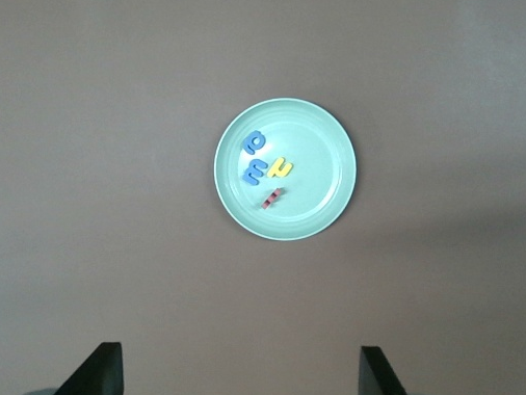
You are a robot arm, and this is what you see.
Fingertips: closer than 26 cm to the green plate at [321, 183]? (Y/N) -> N
